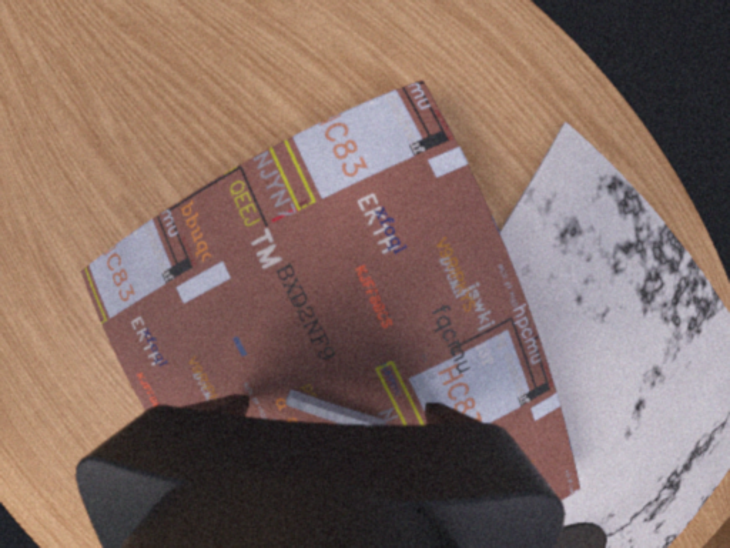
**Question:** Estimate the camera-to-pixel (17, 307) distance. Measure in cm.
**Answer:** 16.1 centimetres

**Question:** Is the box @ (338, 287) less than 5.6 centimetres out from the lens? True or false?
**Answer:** False

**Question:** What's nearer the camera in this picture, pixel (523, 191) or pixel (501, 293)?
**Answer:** Pixel (501, 293)

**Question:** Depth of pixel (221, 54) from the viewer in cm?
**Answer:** 14.8 centimetres

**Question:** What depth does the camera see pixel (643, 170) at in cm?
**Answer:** 15.1 centimetres

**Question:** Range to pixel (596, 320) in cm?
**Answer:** 15.5 centimetres

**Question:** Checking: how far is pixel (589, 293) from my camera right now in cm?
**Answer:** 15.4 centimetres

